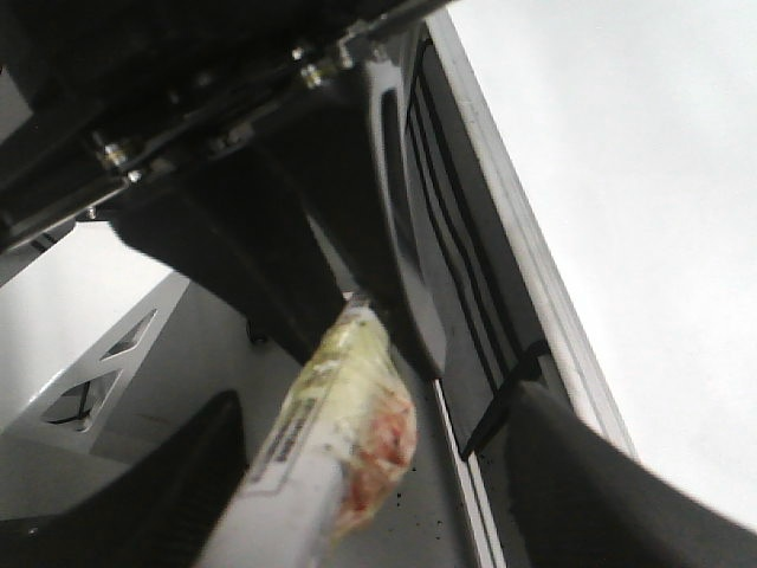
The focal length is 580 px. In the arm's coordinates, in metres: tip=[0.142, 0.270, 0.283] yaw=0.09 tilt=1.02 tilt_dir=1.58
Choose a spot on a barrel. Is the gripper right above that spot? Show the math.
Barrel: at (295, 473)
Where the gripper would land: (386, 429)
Offset right in the picture ≈ -0.016 m
Offset up in the picture ≈ -0.021 m
Picture right, in the arm's axes = (cos(yaw), sin(yaw)) = (cos(0.09), sin(0.09)) = (0.996, 0.090)
Picture up, in the arm's axes = (-sin(yaw), cos(yaw)) = (-0.090, 0.996)
Move = offset right × picture right + offset up × picture up = -0.016 × (0.996, 0.090) + (-0.021) × (-0.090, 0.996) = (-0.014, -0.022) m
New position = tip + move = (0.142, 0.270) + (-0.014, -0.022) = (0.128, 0.248) m
Length of the move = √((-0.014)² + (-0.022)²) = 0.026 m
Lined up (within 0.02 m)? 0.026 ≥ 0.02, so no
